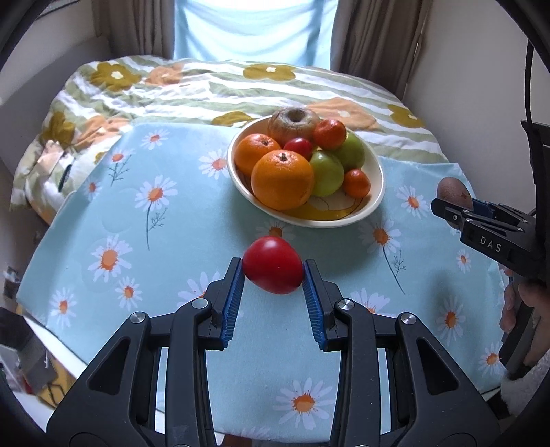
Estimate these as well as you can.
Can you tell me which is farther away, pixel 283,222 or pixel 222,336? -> pixel 283,222
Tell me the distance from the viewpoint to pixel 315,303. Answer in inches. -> roughly 3.1 in
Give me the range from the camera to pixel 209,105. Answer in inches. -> roughly 28.1 in
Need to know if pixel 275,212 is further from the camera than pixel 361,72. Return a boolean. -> false
